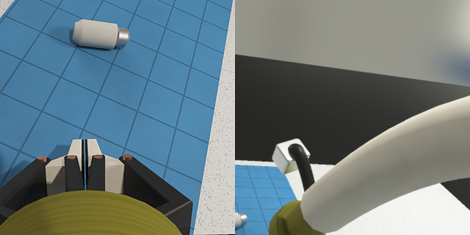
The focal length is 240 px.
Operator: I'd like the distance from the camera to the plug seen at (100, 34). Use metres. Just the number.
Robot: 0.227
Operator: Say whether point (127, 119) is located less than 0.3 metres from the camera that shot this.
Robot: Yes.
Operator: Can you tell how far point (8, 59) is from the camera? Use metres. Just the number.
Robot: 0.212
